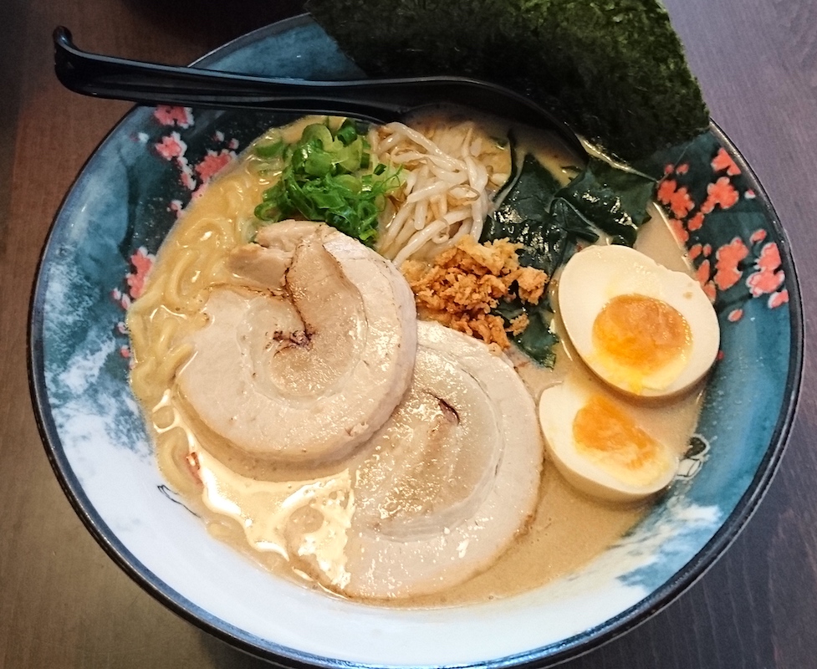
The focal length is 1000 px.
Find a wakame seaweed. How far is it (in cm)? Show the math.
Location: (562, 229)
Edge pixels: (505, 323), (605, 162)
Apparent size = sqrt((605 - 505)^2 + (323 - 162)^2) = 190 px
Physical size ≈ 5.7 cm
Distance from the camera = focal length * physical size / apparent size = 1000 * 5.7 / 190 = 30.0 cm
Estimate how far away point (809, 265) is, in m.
0.304
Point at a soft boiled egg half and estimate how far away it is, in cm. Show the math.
Location: (636, 321)
Edge pixels: (566, 266), (705, 373)
Apparent size = sqrt((705 - 566)^2 + (373 - 266)^2) = 175 px
Physical size ≈ 4.9 cm
Distance from the camera = focal length * physical size / apparent size = 1000 * 4.9 / 175 = 28.0 cm
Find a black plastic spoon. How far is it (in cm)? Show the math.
Location: (288, 89)
Edge pixels: (58, 72), (580, 143)
Apparent size = sqrt((580 - 58)^2 + (143 - 72)^2) = 527 px
Physical size ≈ 15.1 cm
Distance from the camera = focal length * physical size / apparent size = 1000 * 15.1 / 527 = 28.7 cm
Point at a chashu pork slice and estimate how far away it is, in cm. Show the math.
Location: (445, 474)
Edge pixels: (395, 597), (492, 354)
Apparent size = sqrt((492 - 395)^2 + (597 - 354)^2) = 262 px
Physical size ≈ 7.1 cm
Distance from the camera = focal length * physical size / apparent size = 1000 * 7.1 / 262 = 27.1 cm
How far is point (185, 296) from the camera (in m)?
0.296
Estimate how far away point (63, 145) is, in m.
0.327
